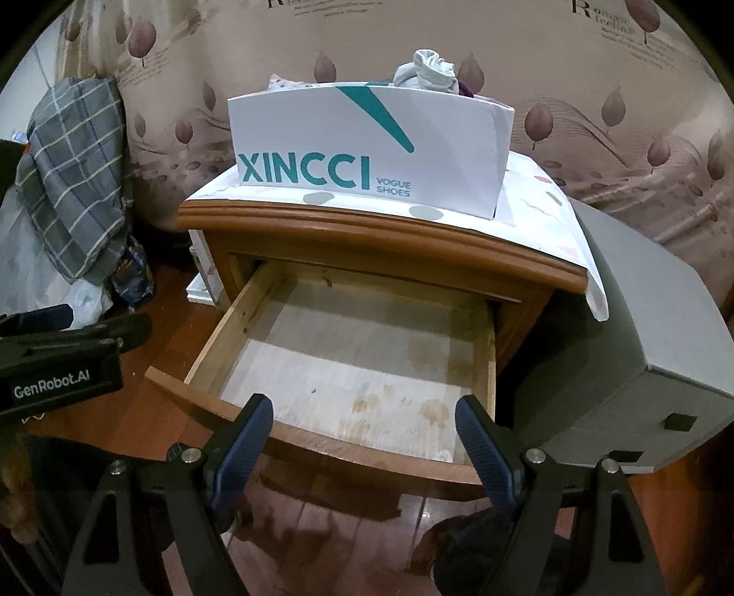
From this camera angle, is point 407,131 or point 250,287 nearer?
point 407,131

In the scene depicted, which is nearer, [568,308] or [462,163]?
[462,163]

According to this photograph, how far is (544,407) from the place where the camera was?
369 mm

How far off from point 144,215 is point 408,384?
1084 millimetres

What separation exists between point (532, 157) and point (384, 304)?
44.6 cm

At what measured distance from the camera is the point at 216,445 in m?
0.073

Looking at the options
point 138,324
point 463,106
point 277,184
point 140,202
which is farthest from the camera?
point 140,202

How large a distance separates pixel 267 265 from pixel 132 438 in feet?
2.017

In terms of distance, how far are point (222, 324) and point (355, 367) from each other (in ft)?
0.642

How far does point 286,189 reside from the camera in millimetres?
289

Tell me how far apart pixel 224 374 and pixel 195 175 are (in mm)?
634

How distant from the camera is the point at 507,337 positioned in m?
0.338

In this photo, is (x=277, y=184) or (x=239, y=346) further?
(x=239, y=346)

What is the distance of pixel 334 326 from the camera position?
44.0 cm

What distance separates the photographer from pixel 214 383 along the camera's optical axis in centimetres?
34.1

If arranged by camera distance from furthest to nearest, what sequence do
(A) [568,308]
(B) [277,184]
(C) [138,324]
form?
(A) [568,308] > (B) [277,184] > (C) [138,324]

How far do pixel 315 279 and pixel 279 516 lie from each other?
480mm

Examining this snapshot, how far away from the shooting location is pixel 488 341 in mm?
340

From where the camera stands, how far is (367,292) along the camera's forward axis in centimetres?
49.2

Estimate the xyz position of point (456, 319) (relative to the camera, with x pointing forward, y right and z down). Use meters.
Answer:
(0.452, 0.146, 0.035)

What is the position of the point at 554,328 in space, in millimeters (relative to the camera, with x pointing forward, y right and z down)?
(406, 318, 46)

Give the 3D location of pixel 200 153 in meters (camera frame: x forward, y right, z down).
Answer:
(0.624, -0.461, -0.414)

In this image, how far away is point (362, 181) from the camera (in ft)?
0.876
